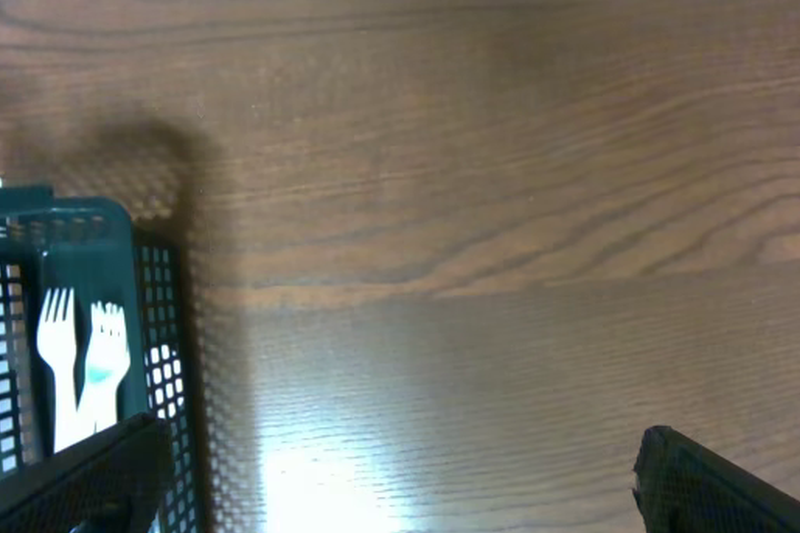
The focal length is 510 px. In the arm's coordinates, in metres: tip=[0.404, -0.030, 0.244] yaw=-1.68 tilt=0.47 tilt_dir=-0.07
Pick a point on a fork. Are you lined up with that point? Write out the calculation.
Fork: pixel (56, 323)
Where the gripper would land: (409, 339)
Error right in the picture ≈ -0.246 m
Error up in the picture ≈ 0.010 m
Picture right, in the arm's axes = (cos(yaw), sin(yaw)) = (cos(-1.68), sin(-1.68)) = (-0.109, -0.994)
Picture up, in the arm's axes = (-sin(yaw), cos(yaw)) = (0.994, -0.109)
Move = error right × picture right + error up × picture up = -0.246 × (-0.109, -0.994) + 0.010 × (0.994, -0.109) = (0.037, 0.243) m
Goal = tip + move = (0.404, -0.030) + (0.037, 0.243) = (0.441, 0.213) m
Distance to move = √(0.037² + 0.243²) = 0.246 m
Lined up (within 0.02 m)? 0.246 ≥ 0.02, so no
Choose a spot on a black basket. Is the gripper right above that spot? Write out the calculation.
Black basket: pixel (22, 243)
Where the gripper would land: (409, 339)
Error right in the picture ≈ -0.253 m
Error up in the picture ≈ 0.064 m
Picture right, in the arm's axes = (cos(yaw), sin(yaw)) = (cos(-1.68), sin(-1.68)) = (-0.109, -0.994)
Picture up, in the arm's axes = (-sin(yaw), cos(yaw)) = (0.994, -0.109)
Move = error right × picture right + error up × picture up = -0.253 × (-0.109, -0.994) + 0.064 × (0.994, -0.109) = (0.091, 0.245) m
Goal = tip + move = (0.404, -0.030) + (0.091, 0.245) = (0.495, 0.215) m
Distance to move = √(0.091² + 0.245²) = 0.261 m
Lined up (within 0.02 m)? 0.261 ≥ 0.02, so no
